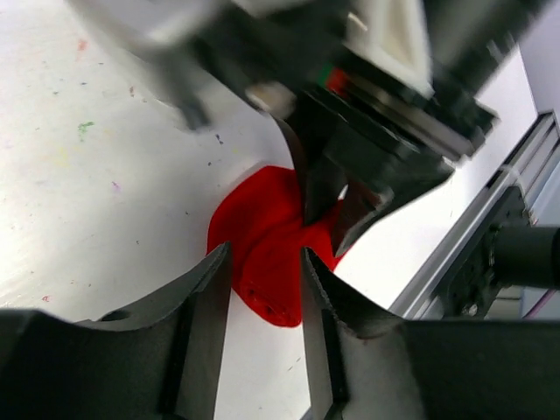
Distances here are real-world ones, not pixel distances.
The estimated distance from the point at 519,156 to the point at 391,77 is 0.45 metres.
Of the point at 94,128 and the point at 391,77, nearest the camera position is the point at 391,77.
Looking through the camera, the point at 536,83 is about 0.49 metres away.
